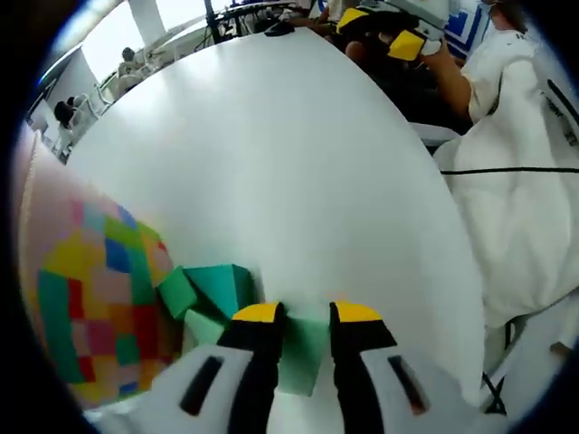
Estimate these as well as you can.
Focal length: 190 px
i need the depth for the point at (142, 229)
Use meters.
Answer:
0.123 m
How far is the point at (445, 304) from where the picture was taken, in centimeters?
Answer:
11.8 cm
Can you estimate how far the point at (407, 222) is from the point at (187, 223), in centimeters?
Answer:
19.4 cm
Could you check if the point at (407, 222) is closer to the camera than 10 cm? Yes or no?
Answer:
No
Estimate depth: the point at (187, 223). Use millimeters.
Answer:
151 mm
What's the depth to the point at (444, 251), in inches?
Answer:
5.3 in
